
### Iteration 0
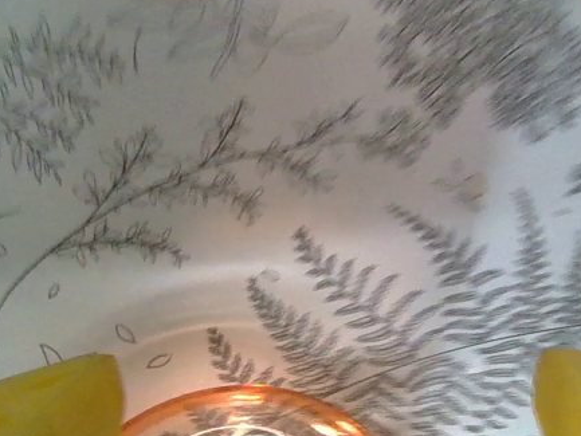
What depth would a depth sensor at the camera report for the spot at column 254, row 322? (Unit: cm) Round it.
15 centimeters or so.
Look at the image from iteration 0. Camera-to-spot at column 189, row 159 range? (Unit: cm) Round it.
Estimated at 15 centimeters.
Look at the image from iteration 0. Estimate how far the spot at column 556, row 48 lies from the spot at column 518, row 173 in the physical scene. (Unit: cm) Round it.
Close to 4 centimeters.

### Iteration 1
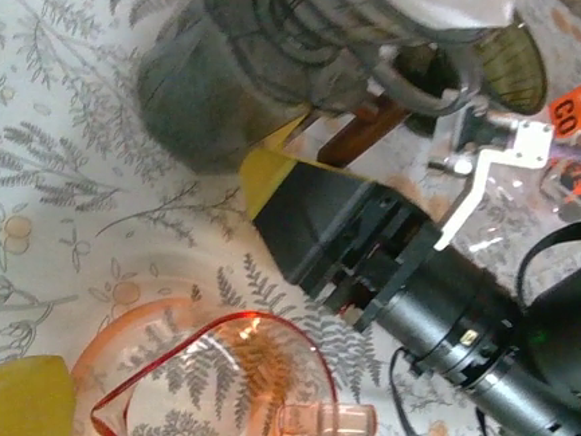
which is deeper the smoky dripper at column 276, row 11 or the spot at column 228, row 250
the spot at column 228, row 250
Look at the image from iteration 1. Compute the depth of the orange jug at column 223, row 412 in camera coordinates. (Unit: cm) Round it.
I'd estimate 28 centimeters.
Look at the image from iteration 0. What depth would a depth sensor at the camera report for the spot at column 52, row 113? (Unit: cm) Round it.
Around 14 centimeters.
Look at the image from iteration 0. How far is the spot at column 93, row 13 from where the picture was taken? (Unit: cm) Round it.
Maybe 14 centimeters.
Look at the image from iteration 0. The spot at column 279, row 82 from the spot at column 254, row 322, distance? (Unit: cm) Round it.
approx 7 centimeters
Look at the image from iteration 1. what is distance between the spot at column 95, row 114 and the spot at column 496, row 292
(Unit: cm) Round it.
They're about 22 centimeters apart.
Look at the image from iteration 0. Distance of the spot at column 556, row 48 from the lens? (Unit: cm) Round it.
Somewhere near 16 centimeters.
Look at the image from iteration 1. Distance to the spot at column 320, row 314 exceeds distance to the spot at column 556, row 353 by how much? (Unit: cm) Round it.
12 centimeters more distance.
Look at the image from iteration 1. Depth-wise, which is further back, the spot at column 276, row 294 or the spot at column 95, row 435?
It would be the spot at column 276, row 294.
